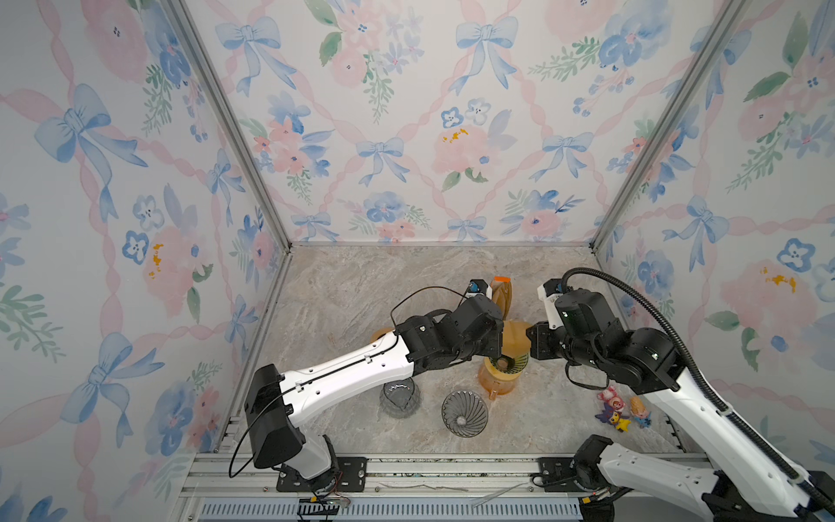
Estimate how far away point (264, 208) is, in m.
1.106
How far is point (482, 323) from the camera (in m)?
0.517
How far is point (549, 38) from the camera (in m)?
0.785
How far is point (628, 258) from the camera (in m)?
1.109
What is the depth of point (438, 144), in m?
0.983
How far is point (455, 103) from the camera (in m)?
0.901
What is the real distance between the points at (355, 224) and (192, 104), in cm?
57.6
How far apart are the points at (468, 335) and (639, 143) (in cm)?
89.1
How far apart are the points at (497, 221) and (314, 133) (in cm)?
68.6
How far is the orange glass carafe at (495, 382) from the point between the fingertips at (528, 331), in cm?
20.8
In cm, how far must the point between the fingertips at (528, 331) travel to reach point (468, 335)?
22.9
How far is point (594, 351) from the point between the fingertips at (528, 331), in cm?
23.1
